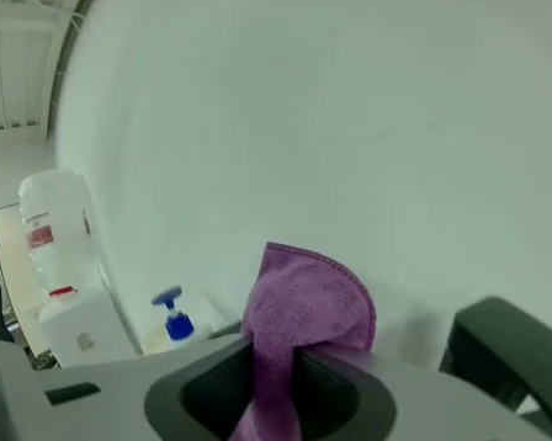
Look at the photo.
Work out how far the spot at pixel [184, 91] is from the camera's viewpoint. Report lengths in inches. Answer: 7.0in or so.
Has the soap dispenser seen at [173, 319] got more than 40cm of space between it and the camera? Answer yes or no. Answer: no
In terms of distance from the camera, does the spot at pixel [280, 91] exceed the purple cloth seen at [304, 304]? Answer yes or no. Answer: yes
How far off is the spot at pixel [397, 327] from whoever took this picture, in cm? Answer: Approximately 11.6cm.
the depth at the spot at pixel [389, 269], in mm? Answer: The depth is 115mm.
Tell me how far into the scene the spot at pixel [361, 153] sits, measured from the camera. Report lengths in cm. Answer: It's about 11.4cm away.
